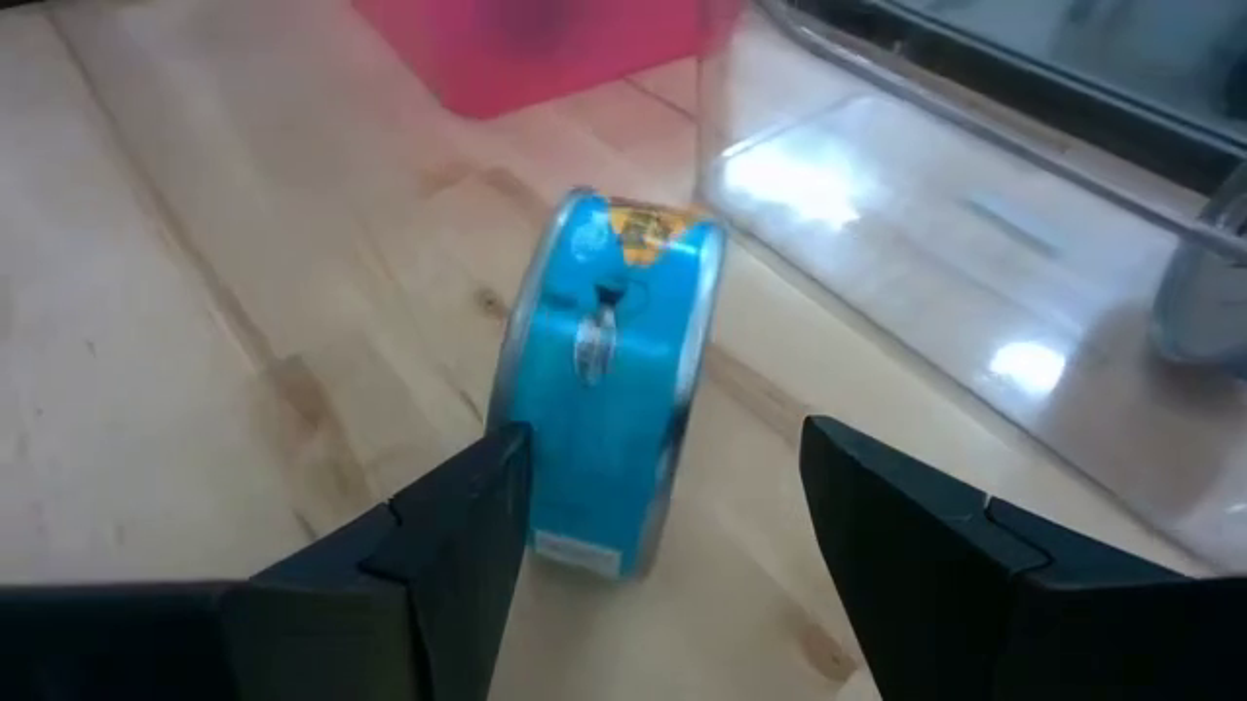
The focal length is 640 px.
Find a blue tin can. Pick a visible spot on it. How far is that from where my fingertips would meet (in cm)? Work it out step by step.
Where the fingertips would meet: pixel (682, 452), depth: about 10.9 cm
Blue tin can: pixel (608, 328), depth: about 10.8 cm
Forward = object depth - fingertip depth = 10.8 - 10.9 = -0.1 cm
Right of the fingertips: about -1.2 cm
Down from the fingertips: about -2.1 cm
Total distance = sqrt(forward^2 + right^2 + down^2) = sqrt((-0.1)^2 + (-1.2)^2 + (-2.1)^2) = 2.4 cm
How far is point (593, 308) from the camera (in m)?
0.11
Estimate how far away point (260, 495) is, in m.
0.17
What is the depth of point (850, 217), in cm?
25.8
